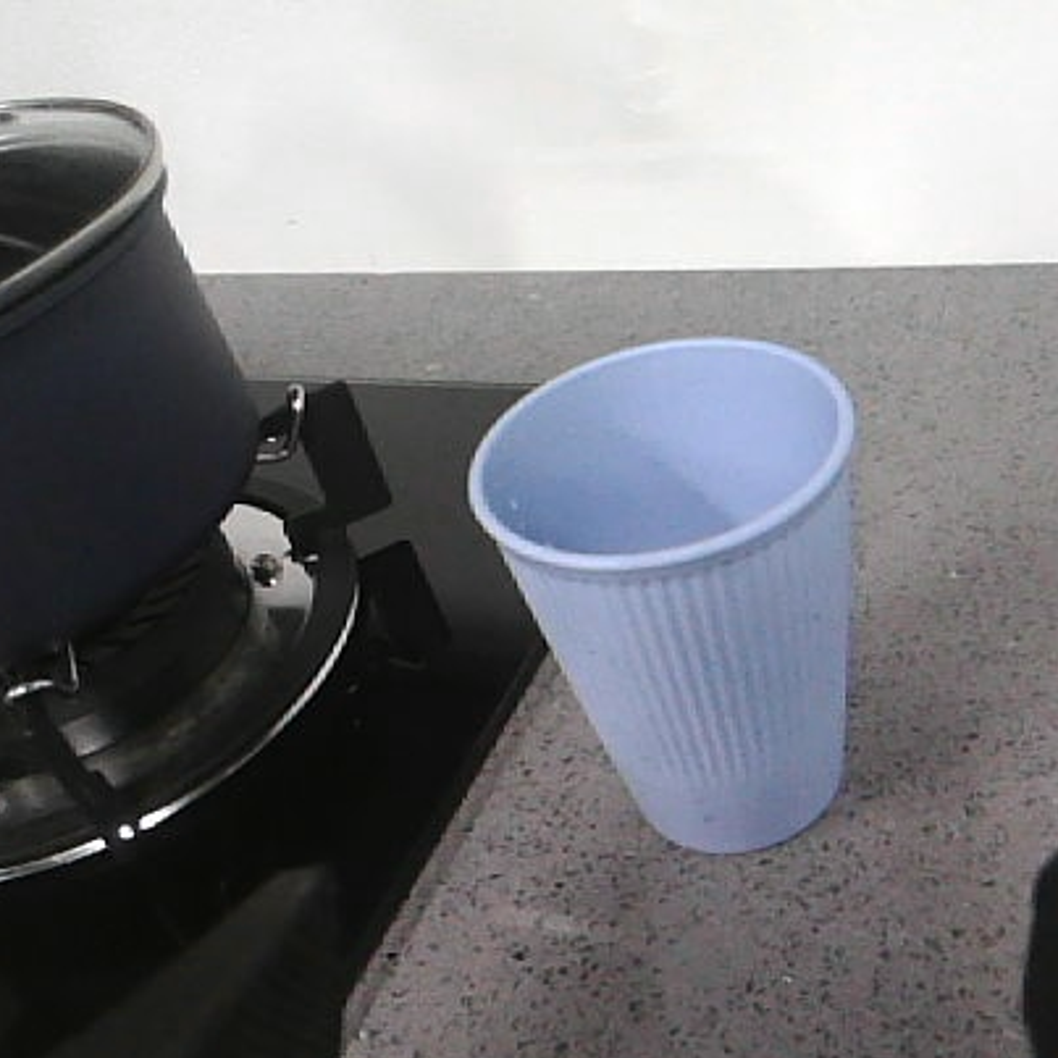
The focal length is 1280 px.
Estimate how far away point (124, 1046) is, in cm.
8.2
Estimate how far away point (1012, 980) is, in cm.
28.2
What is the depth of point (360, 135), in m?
0.568
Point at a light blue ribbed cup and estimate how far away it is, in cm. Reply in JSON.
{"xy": [683, 589], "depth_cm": 24.5}
